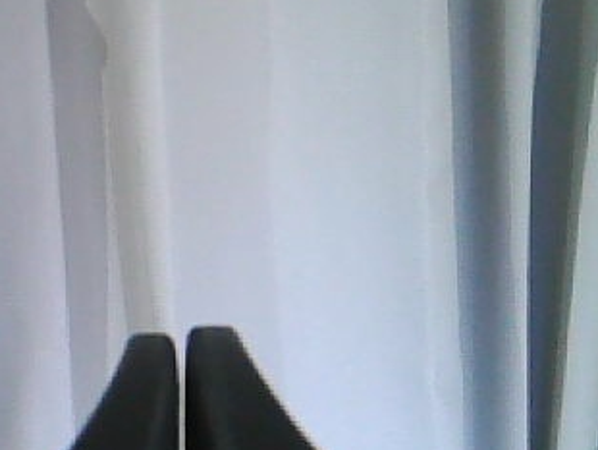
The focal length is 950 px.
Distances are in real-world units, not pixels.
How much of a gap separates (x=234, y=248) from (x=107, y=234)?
0.11 metres

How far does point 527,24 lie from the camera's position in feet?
2.58

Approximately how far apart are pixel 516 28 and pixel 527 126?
0.08 metres

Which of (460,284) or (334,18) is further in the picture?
(460,284)

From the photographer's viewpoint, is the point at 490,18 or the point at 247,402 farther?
the point at 490,18

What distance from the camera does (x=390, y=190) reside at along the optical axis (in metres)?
0.76

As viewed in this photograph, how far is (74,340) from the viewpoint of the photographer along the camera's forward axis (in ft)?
2.61

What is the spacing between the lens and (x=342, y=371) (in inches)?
31.33

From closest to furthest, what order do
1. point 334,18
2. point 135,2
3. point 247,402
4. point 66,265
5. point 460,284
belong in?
1. point 247,402
2. point 135,2
3. point 334,18
4. point 66,265
5. point 460,284

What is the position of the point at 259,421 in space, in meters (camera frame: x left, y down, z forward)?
(0.004, 0.020, 0.097)

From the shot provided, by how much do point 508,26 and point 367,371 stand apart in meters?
0.33

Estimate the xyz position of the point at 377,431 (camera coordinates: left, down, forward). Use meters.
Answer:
(-0.070, 0.189, 0.917)

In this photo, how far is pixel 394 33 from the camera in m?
0.72

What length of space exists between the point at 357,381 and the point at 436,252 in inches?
5.70

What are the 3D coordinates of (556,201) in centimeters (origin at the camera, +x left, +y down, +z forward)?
(-21.6, -2.1, 85.2)

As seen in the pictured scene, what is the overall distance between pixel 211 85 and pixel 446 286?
28.6cm

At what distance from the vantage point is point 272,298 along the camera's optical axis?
2.556 feet

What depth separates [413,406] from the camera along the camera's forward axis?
35.65 inches

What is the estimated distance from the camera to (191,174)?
27.92 inches

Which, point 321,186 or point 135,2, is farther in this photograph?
point 321,186

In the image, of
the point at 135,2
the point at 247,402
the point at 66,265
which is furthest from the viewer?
the point at 66,265

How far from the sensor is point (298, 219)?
0.77m

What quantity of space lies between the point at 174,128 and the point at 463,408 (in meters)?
0.40
